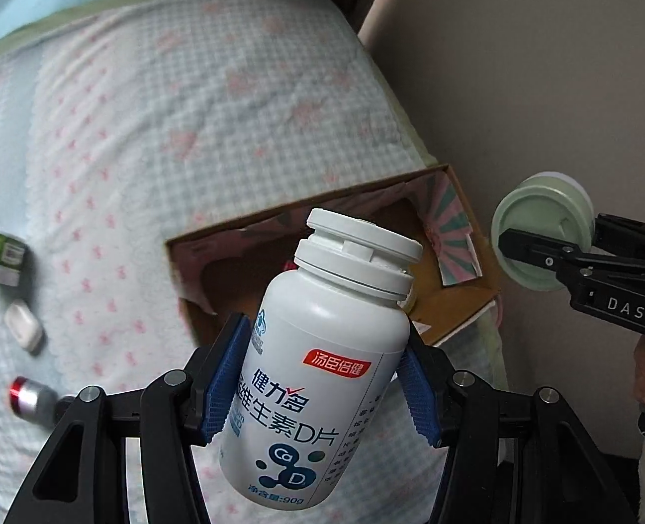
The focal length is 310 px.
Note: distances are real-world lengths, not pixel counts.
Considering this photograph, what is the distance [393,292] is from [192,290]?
21.0cm

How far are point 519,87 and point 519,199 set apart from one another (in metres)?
0.444

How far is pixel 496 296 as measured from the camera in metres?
0.316

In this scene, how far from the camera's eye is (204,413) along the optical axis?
67 millimetres

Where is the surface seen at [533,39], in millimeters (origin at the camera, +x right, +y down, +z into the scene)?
(369, -376, 323)

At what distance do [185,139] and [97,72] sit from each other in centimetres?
20.8

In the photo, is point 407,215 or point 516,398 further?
point 407,215

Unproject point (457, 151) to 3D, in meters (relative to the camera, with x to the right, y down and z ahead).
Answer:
(0.295, -0.236, 0.588)

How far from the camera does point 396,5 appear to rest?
0.535 metres

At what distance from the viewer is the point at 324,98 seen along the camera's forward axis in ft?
1.331

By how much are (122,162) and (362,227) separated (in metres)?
0.348

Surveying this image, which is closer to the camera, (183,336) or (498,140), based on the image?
(183,336)

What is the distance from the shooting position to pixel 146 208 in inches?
11.91

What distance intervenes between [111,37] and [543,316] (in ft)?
3.112

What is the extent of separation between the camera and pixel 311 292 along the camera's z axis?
8.5 centimetres

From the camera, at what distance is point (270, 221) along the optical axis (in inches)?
10.45

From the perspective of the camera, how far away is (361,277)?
84 mm

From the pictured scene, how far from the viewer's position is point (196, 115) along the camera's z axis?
338mm

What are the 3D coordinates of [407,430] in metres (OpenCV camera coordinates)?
(0.110, 0.222, 0.347)

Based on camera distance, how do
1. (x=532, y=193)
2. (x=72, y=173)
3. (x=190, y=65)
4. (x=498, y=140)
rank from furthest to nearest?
(x=498, y=140), (x=190, y=65), (x=72, y=173), (x=532, y=193)

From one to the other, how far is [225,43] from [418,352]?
49.6 cm

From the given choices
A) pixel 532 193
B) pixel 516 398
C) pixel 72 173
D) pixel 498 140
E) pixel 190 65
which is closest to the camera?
pixel 516 398

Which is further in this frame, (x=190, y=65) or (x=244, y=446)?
(x=190, y=65)
